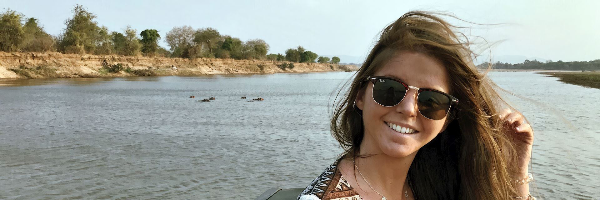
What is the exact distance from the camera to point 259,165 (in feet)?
23.8

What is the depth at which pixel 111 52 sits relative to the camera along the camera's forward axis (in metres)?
62.9

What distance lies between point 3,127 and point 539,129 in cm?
1348

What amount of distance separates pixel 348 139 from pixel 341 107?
162mm

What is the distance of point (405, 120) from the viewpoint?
1.59 metres

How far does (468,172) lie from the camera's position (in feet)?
6.47

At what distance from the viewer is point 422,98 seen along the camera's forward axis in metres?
1.61

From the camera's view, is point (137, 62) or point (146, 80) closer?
point (146, 80)

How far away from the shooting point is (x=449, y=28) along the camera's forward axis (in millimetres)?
1729

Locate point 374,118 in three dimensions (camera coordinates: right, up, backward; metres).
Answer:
(0.28, -0.07, -1.62)

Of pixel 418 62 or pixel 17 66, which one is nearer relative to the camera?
pixel 418 62

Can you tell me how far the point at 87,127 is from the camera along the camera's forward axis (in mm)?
11312

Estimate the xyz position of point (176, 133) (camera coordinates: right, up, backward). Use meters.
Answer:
(-2.99, -0.82, -10.39)

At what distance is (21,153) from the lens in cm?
797

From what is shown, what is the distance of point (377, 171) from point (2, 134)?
36.3ft

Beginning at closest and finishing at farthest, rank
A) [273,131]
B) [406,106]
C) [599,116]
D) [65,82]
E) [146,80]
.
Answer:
1. [406,106]
2. [273,131]
3. [599,116]
4. [65,82]
5. [146,80]

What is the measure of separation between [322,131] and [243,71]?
68340 mm

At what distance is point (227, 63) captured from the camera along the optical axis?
78.8m

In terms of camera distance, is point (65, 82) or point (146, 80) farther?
point (146, 80)

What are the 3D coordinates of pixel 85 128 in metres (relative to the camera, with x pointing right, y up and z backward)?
(-5.61, -0.75, -11.20)

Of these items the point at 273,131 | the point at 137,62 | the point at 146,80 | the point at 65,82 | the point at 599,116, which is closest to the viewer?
the point at 273,131

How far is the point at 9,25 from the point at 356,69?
52.8 meters

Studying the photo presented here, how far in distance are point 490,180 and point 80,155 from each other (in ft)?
25.3
